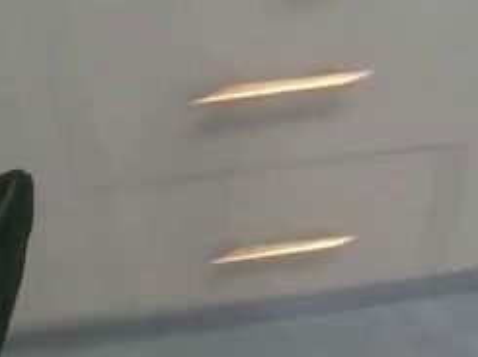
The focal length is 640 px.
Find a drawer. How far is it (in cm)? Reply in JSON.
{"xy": [375, 201], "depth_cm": 77.2}
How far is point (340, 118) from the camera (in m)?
0.675
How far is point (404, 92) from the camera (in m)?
0.664
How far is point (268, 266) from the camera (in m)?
0.830
